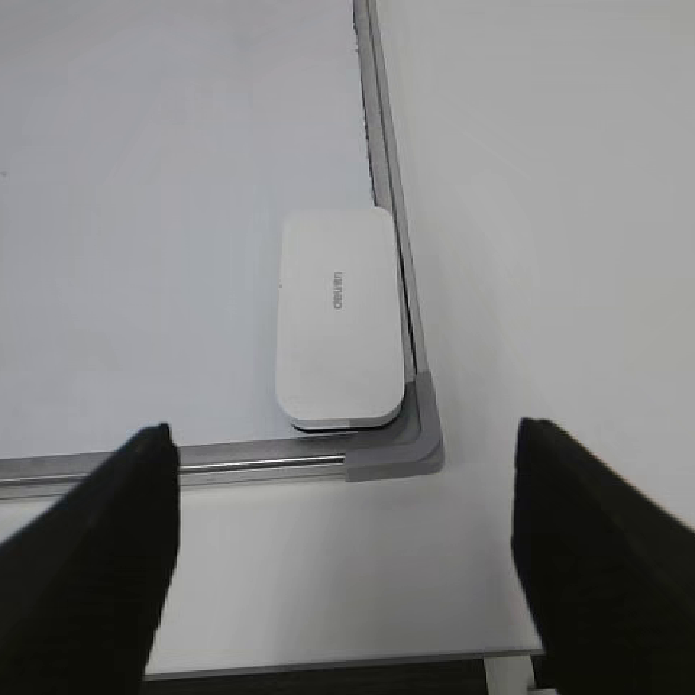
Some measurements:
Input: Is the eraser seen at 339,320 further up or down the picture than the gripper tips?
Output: Up.
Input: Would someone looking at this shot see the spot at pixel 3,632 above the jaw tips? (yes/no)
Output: No.
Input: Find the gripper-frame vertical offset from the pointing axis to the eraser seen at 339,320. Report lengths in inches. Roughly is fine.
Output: Down: 3 in.
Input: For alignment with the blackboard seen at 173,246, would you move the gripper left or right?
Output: Left.
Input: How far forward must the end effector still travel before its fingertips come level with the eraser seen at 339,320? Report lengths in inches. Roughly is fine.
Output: About 9 in.
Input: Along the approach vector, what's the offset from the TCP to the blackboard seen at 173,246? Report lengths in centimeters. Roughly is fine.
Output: About 30 cm.
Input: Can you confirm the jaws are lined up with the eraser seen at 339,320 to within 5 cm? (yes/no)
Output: No.
